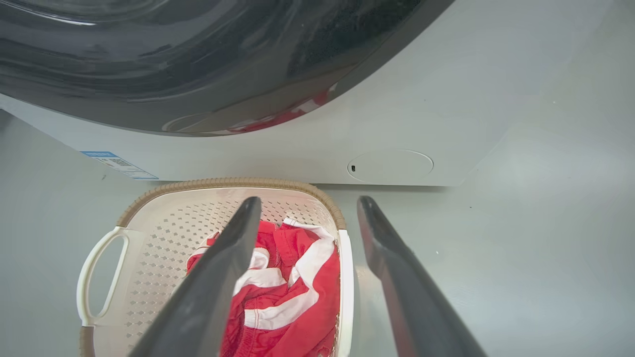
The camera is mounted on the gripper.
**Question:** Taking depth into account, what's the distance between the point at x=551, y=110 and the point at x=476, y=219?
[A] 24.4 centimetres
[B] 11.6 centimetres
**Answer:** [A] 24.4 centimetres

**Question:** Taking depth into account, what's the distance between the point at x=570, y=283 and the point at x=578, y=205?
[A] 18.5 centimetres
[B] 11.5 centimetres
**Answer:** [B] 11.5 centimetres

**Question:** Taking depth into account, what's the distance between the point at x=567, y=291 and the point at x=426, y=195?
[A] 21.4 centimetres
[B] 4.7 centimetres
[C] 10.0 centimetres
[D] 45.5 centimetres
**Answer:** [A] 21.4 centimetres

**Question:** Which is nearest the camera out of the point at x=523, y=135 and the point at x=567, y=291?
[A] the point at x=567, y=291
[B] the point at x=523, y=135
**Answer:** [A] the point at x=567, y=291

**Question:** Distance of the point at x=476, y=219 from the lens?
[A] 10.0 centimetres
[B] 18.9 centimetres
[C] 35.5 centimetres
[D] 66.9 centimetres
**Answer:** [C] 35.5 centimetres

